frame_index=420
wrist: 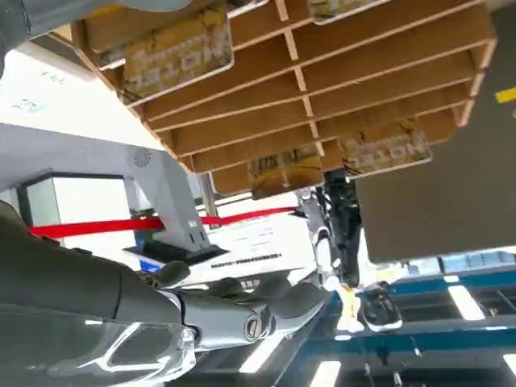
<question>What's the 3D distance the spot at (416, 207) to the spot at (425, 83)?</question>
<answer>Approx. 15.2 centimeters</answer>
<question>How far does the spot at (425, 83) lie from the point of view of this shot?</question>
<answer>Approx. 22.3 centimeters</answer>
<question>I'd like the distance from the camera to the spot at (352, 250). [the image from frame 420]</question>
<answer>Approx. 212.8 centimeters</answer>
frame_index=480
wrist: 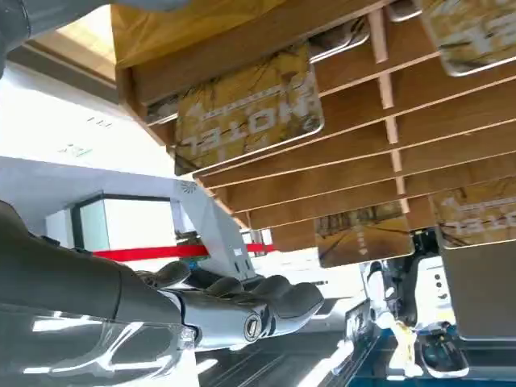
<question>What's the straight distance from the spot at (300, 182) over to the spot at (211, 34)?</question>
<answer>Approx. 10.1 centimeters</answer>
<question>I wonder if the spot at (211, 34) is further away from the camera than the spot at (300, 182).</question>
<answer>No</answer>
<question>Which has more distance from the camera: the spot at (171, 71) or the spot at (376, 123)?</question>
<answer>The spot at (376, 123)</answer>
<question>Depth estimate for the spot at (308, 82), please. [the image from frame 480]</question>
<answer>Approx. 11.6 centimeters</answer>
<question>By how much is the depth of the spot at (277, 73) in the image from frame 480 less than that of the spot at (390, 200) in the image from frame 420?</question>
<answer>23.0 centimeters</answer>
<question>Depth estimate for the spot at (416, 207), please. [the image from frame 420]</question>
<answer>Approx. 34.2 centimeters</answer>
